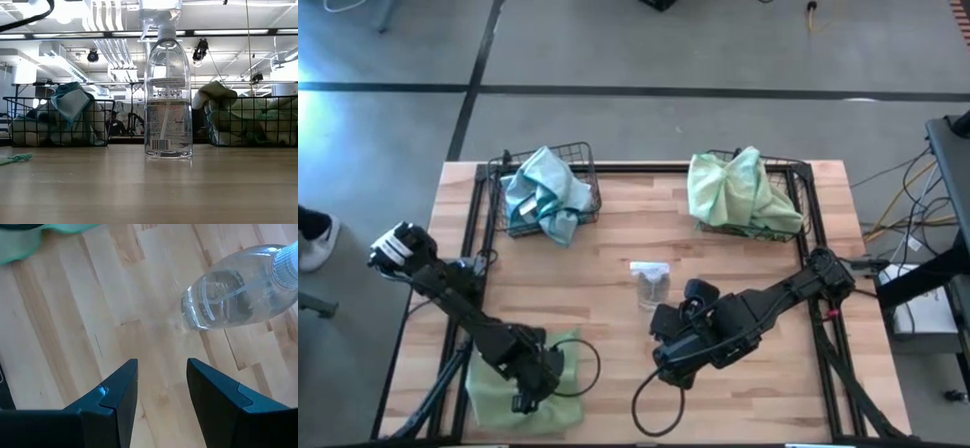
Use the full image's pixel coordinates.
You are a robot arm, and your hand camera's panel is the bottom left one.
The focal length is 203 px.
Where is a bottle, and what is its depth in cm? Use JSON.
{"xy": [242, 292], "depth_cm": 18.0}
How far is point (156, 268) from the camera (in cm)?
34.5
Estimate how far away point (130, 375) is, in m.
0.083
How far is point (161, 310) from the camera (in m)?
0.343
